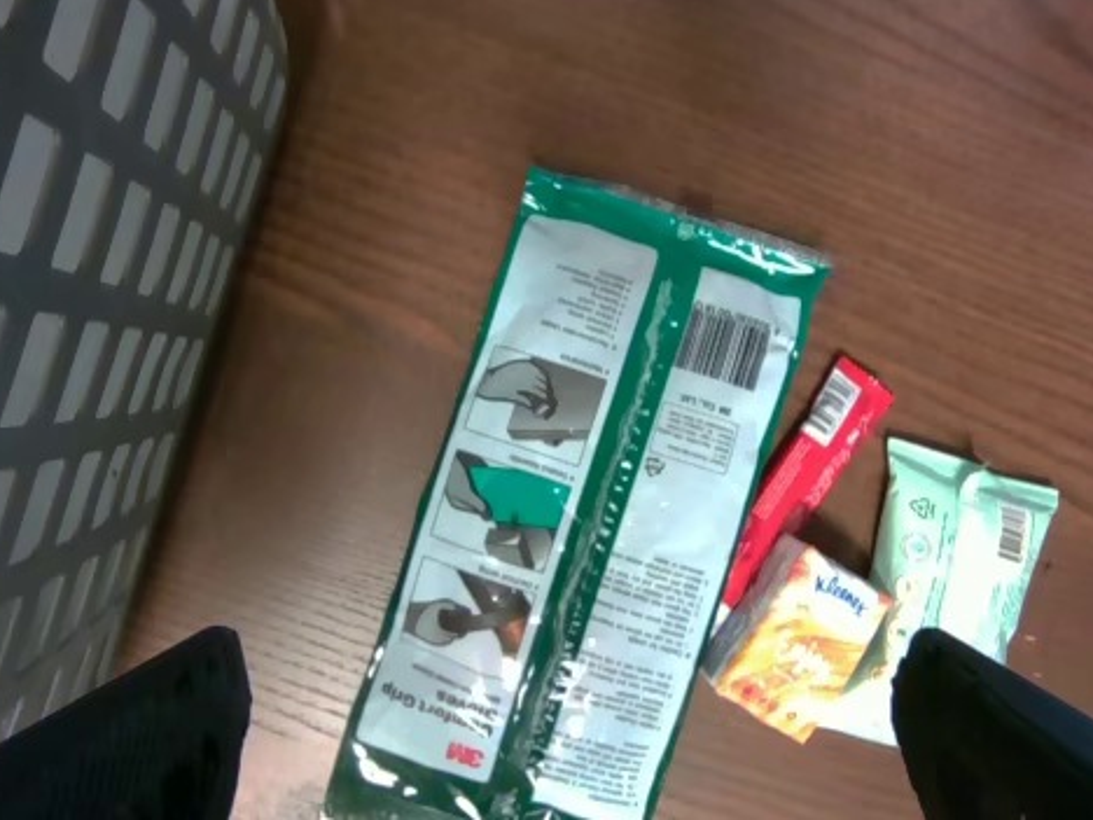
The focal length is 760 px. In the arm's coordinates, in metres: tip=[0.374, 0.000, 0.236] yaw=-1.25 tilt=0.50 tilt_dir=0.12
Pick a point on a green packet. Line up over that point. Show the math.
Green packet: pixel (519, 711)
Spot straight below the gripper: (507, 497)
Gap right in the picture ~ 0.007 m
Gap up in the picture ~ -0.090 m
Picture right, in the arm's axes = (cos(yaw), sin(yaw)) = (cos(-1.25), sin(-1.25)) = (0.315, -0.949)
Picture up, in the arm's axes = (-sin(yaw), cos(yaw)) = (0.949, 0.315)
Move = gap right * picture right + gap up * picture up = 0.007 * (0.315, -0.949) + (-0.090) * (0.949, 0.315) = (-0.083, -0.035) m
Goal = tip + move = (0.374, 0.000) + (-0.083, -0.035) = (0.291, -0.035) m
Distance to move = sqrt((-0.083)**2 + (-0.035)**2) = 0.090 m
Lined up already (within 0.02 m)? 0.090 >= 0.02, so no
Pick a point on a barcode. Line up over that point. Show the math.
Barcode: pixel (727, 342)
Spot straight below the gripper: (507, 497)
Gap right in the picture ~ 0.094 m
Gap up in the picture ~ 0.067 m
Picture right, in the arm's axes = (cos(yaw), sin(yaw)) = (cos(-1.25), sin(-1.25)) = (0.315, -0.949)
Picture up, in the arm's axes = (-sin(yaw), cos(yaw)) = (0.949, 0.315)
Move = gap right * picture right + gap up * picture up = 0.094 * (0.315, -0.949) + 0.067 * (0.949, 0.315) = (0.093, -0.068) m
Goal = tip + move = (0.374, 0.000) + (0.093, -0.068) = (0.467, -0.068) m
Distance to move = sqrt(0.093**2 + (-0.068)**2) = 0.115 m
Lined up already (within 0.02 m)? 0.115 >= 0.02, so no
